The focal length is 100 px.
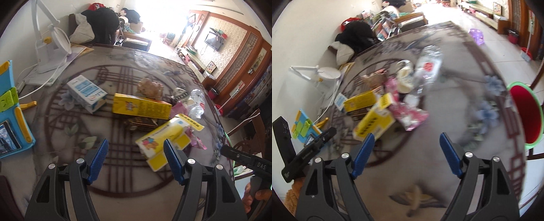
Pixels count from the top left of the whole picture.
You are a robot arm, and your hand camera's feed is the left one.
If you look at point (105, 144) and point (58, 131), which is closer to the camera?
point (105, 144)

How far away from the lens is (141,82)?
10.87 inches

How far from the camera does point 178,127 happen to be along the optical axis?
8.14 inches

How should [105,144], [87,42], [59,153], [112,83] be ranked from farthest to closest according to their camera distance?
1. [87,42]
2. [112,83]
3. [59,153]
4. [105,144]

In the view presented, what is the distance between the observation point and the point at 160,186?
18.0cm

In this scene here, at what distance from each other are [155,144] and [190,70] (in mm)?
637

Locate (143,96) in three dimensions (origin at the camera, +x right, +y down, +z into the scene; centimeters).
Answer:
(2.3, -5.4, 31.5)

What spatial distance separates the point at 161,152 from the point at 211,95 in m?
2.48

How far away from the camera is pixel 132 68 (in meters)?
0.39

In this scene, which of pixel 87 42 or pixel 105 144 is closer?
pixel 105 144

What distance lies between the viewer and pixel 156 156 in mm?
196

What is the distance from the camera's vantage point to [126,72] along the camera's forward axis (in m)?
0.37

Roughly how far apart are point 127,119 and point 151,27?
5.40 m

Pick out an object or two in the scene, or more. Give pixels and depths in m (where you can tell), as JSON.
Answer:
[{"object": "clear plastic bottle", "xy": [197, 102]}, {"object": "blue tablet case", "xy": [12, 116]}, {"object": "patterned table", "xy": [119, 200], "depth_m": 0.147}, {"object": "long yellow carton", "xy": [142, 109], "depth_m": 0.222}, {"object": "crumpled brown wad", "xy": [150, 87], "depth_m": 0.264}, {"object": "white-and-blue box", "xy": [87, 93], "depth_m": 0.220}]

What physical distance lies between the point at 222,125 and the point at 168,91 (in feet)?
6.97

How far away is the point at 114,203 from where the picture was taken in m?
0.14

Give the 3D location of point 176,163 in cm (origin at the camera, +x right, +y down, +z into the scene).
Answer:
(3.3, 3.9, 7.3)

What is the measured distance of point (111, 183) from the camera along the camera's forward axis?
16.4 cm
